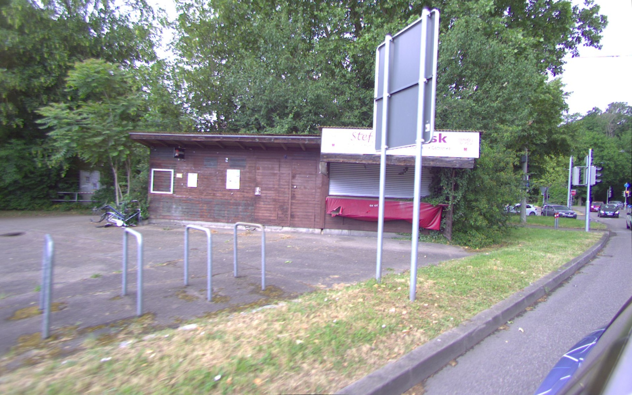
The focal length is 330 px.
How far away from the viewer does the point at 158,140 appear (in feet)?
33.2

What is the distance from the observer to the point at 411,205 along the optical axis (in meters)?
9.15

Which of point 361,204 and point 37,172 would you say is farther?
point 37,172

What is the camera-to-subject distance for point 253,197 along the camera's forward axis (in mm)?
10280

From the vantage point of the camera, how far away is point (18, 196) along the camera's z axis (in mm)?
16085

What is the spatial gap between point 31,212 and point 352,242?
16126mm

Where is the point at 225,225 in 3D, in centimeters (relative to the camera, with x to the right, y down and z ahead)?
(-274, 97, 1043)

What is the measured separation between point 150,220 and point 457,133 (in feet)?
31.4

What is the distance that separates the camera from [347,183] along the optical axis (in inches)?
391

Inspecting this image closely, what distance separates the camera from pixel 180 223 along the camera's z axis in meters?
10.6

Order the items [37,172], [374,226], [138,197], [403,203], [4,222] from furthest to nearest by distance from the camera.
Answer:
[37,172], [4,222], [138,197], [374,226], [403,203]

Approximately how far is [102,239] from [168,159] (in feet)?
10.8

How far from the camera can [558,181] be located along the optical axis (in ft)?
194

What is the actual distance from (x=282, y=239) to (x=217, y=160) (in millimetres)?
3562

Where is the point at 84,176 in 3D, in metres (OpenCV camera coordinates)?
(-12.80, -0.94, 18.37)

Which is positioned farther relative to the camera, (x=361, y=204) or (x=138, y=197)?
(x=138, y=197)

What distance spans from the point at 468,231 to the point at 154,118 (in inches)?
445

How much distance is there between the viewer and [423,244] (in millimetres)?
8813

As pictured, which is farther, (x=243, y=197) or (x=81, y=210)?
(x=81, y=210)

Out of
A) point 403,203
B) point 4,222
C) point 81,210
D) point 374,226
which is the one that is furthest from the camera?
point 81,210

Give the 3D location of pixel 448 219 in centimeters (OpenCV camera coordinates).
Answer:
(380, 69, 909)

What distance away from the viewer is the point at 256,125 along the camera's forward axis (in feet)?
38.3

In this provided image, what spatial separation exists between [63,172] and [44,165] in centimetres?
101
